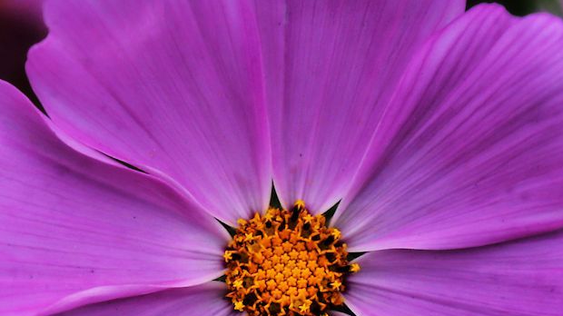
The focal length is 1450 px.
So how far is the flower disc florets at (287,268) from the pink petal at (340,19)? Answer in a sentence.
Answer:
Taking depth into account, the flower disc florets at (287,268) and the pink petal at (340,19) are 1.0 in apart.
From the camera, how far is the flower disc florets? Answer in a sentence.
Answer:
In this image, the depth of the flower disc florets is roughly 5.6 in.
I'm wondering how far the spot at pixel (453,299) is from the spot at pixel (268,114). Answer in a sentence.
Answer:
Taking depth into account, the spot at pixel (268,114) and the spot at pixel (453,299) are 1.0 in apart.
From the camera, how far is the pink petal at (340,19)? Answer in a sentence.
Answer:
Looking through the camera, the pink petal at (340,19) is about 5.3 in away.
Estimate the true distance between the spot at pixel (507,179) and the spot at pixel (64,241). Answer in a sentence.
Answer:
Between the spot at pixel (507,179) and the spot at pixel (64,241), the distance is 1.7 in.
